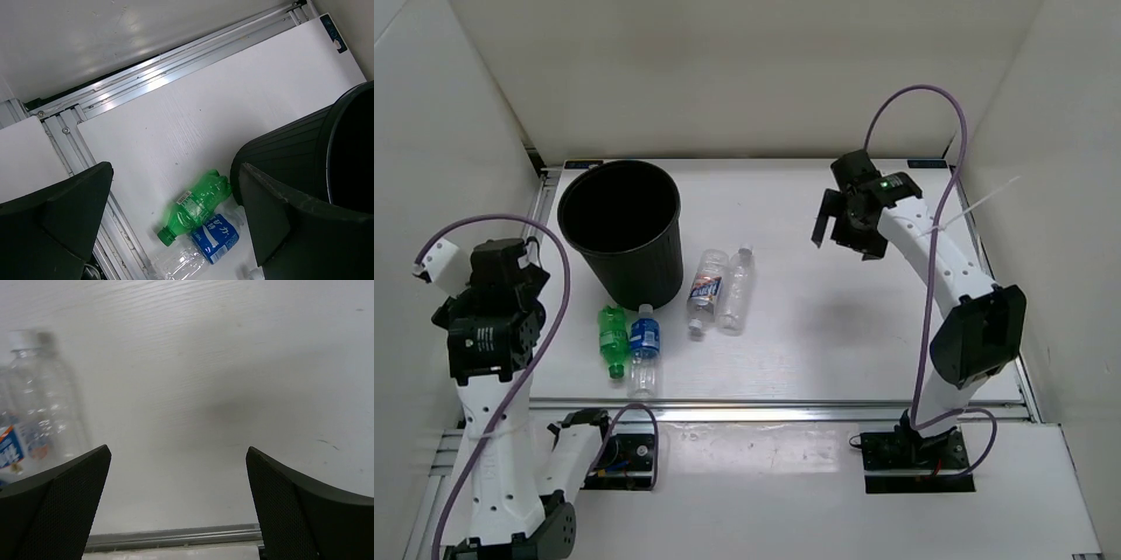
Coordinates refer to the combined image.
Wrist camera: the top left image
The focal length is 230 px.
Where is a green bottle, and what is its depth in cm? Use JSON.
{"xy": [195, 207], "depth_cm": 39.8}
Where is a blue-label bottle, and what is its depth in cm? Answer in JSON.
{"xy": [216, 236], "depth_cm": 39.7}
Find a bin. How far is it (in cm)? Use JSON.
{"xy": [309, 152], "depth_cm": 25.1}
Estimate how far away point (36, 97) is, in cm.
43.7
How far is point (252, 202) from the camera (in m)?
0.12
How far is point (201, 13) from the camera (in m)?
0.45
